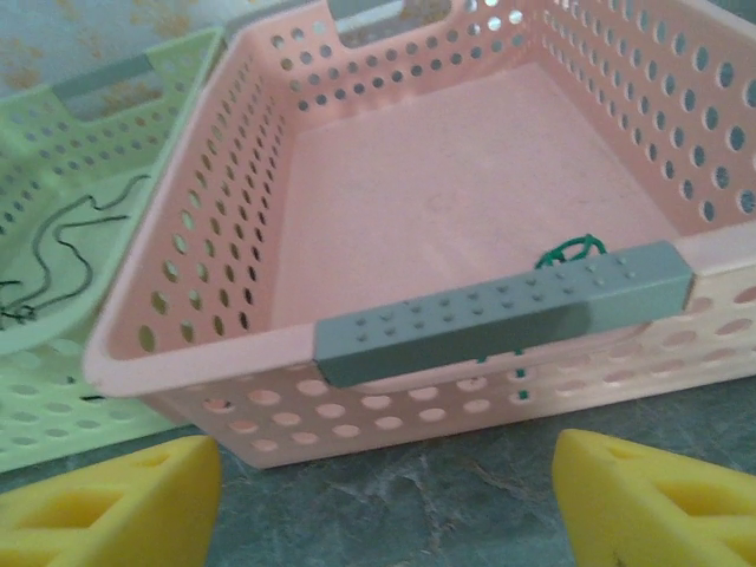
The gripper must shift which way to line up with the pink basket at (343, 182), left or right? left
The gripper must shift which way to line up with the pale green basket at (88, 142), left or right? left
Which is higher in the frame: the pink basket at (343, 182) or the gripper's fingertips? the pink basket at (343, 182)
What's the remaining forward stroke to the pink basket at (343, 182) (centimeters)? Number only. 22.3
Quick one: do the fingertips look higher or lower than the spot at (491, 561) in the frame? higher
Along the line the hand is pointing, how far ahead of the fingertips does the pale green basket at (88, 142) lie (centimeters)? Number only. 31.2
